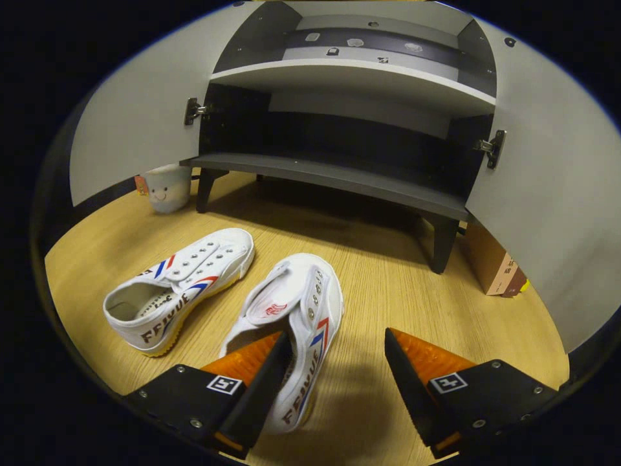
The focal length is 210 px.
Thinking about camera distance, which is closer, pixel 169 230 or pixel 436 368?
pixel 436 368

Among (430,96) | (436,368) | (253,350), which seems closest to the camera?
(436,368)

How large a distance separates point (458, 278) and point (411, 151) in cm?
36.0

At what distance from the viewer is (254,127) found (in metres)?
0.468

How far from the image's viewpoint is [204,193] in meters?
0.369

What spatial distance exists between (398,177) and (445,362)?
334 millimetres

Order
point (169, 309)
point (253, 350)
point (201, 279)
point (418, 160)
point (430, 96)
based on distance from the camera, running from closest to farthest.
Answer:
point (253, 350), point (169, 309), point (201, 279), point (430, 96), point (418, 160)

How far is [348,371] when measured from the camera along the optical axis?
15.6 centimetres

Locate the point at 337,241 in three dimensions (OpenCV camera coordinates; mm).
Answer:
(46, 17, 353)

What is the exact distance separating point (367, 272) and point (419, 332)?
0.125m

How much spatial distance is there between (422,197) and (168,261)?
0.336 metres

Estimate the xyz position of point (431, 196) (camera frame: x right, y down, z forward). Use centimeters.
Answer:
(17.3, -6.2, 25.8)

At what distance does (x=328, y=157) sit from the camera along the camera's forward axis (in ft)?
1.336

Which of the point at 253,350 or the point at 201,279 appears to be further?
the point at 201,279

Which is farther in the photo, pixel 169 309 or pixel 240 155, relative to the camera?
pixel 240 155

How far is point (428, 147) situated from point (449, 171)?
0.353 feet

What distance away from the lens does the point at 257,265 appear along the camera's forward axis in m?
0.280

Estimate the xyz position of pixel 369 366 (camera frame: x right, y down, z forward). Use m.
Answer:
(0.054, 0.151, 0.161)

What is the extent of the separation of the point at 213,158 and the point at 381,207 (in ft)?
1.358

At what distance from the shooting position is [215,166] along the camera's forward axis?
30.6 centimetres

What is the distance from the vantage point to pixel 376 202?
0.538 m

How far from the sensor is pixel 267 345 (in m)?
0.117

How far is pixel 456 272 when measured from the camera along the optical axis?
0.295m
